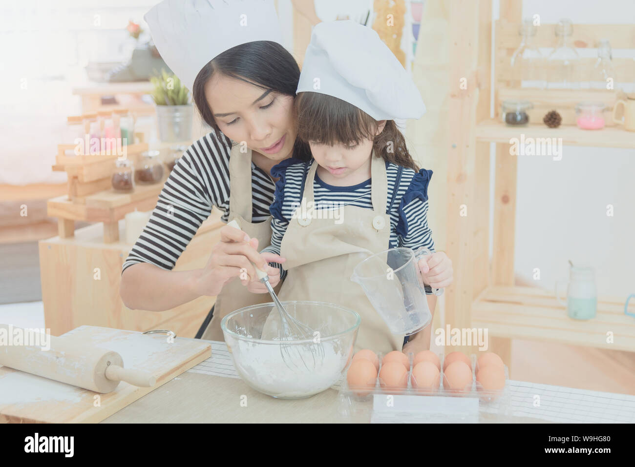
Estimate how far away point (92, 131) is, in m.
2.264
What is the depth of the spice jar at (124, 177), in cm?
222.3
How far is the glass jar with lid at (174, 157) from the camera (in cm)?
246.7
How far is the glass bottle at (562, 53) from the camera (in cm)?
195.8
